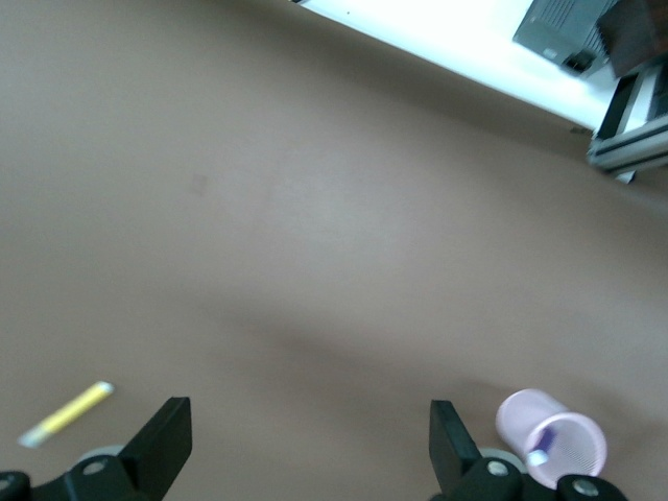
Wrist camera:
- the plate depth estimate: no plate in this image
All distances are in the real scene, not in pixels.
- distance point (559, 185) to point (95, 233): 64 cm
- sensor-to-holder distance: 50 cm
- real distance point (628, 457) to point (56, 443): 79 cm
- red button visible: no
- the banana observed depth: can't see any banana
